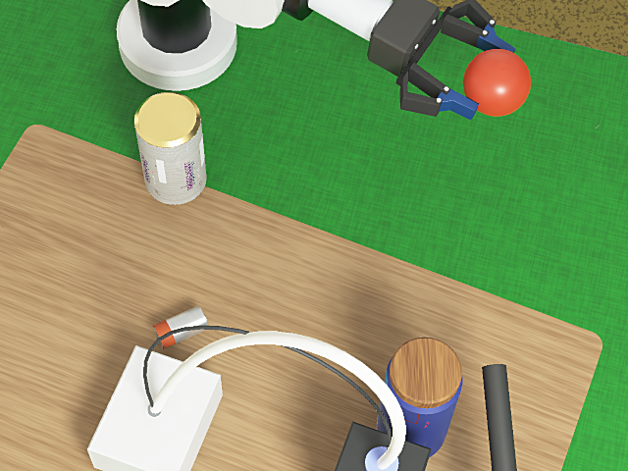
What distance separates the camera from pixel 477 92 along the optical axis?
1222mm

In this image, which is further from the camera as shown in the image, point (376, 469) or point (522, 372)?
point (522, 372)

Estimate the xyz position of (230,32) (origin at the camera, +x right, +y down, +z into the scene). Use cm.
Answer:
(-9.4, -22.7, 143.9)

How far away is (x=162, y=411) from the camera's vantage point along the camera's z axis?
47.20 inches

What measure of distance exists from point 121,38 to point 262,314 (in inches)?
14.24

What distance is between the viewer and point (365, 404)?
4.155 ft

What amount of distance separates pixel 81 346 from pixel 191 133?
241mm

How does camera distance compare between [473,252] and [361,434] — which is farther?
[473,252]

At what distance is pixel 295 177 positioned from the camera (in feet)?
4.56

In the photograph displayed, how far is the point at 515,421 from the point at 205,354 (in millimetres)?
357

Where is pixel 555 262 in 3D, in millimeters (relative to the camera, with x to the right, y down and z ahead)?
(254, 28, 1348)

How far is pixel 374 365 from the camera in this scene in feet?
4.22

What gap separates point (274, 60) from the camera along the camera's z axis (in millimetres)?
1465

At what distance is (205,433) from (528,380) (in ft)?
1.07

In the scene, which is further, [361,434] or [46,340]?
[46,340]

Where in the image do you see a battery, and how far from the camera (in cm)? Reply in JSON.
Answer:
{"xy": [178, 322], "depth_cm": 127.6}

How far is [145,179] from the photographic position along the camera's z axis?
135.2 centimetres

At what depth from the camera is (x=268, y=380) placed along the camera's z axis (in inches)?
50.26
